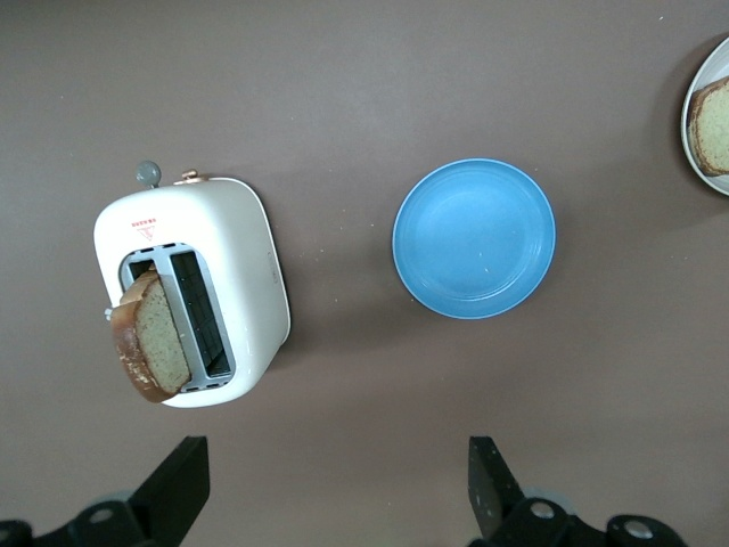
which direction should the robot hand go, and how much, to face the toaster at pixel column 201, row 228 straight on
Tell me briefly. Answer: Translate 144 mm to the left and 86 mm up.
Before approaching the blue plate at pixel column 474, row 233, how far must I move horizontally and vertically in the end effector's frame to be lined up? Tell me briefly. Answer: It's 142 mm to the right and 84 mm up.
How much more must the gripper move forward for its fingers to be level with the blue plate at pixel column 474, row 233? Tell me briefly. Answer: Approximately 395 mm.
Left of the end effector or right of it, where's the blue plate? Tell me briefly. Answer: Easy: right.
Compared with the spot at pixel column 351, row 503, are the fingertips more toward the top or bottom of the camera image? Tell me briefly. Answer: The fingertips are nearer the top of the camera image than the spot at pixel column 351, row 503.
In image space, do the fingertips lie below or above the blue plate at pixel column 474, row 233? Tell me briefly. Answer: In the photo, the fingertips are below the blue plate at pixel column 474, row 233.
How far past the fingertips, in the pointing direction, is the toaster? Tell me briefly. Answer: 248 mm ahead.
